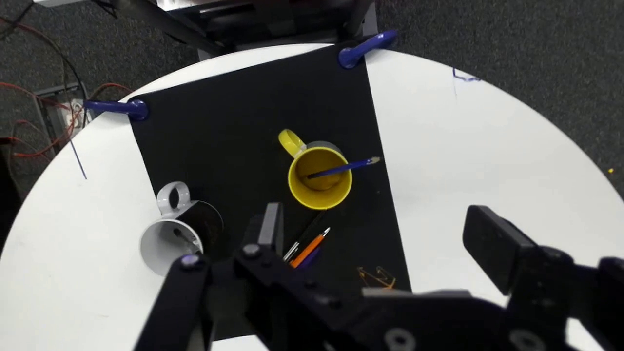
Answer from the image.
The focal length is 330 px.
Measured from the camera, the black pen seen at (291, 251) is 21.4 in away.
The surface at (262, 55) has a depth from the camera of 19.5 in.
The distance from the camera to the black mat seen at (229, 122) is 20.3 in.
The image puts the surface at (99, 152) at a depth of 21.1 in.
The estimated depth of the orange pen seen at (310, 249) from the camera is 21.2 in.
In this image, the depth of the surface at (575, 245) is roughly 20.6 in.
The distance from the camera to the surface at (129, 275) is 22.7 in.
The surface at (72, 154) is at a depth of 21.2 in.
